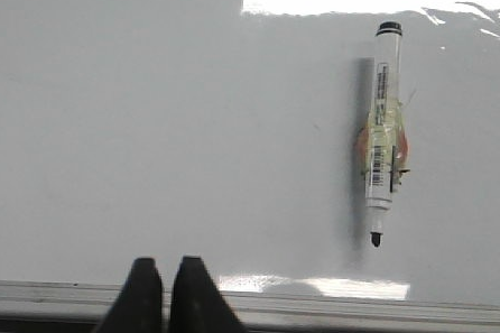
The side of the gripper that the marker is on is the right.
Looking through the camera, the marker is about 317 millimetres away.
